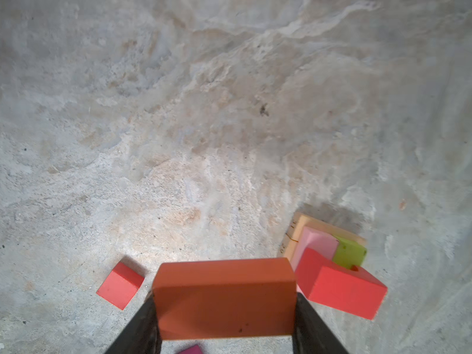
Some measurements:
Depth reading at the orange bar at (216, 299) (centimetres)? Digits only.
8.3
